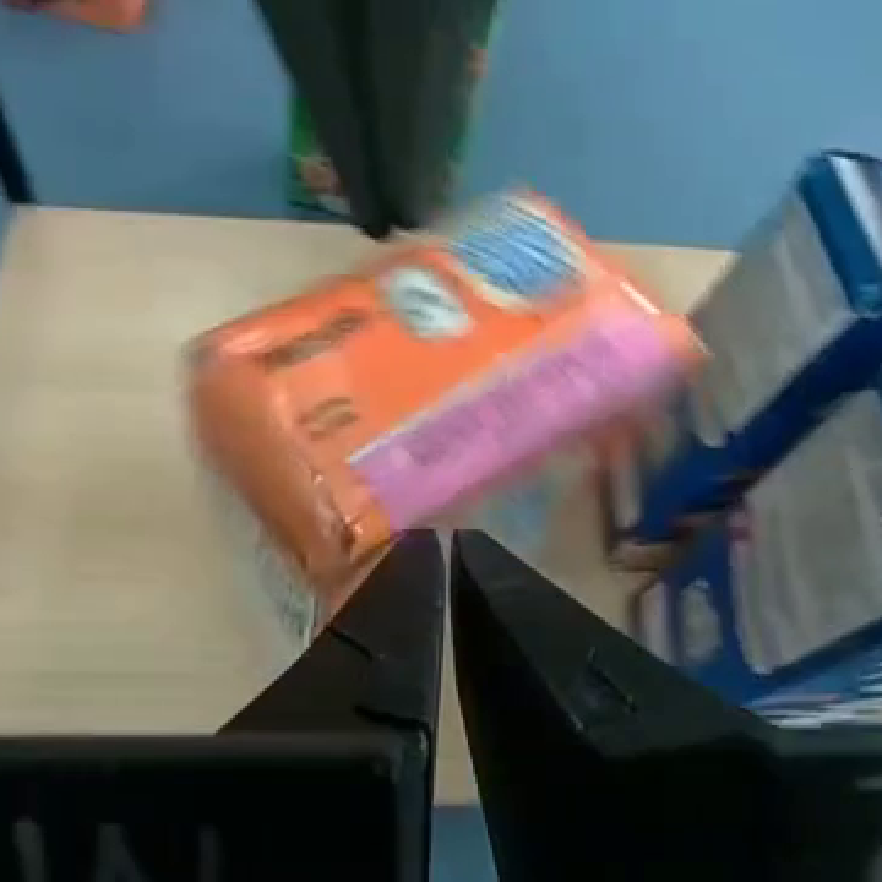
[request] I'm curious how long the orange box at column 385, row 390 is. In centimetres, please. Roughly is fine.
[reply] 7
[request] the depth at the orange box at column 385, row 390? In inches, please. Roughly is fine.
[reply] 4
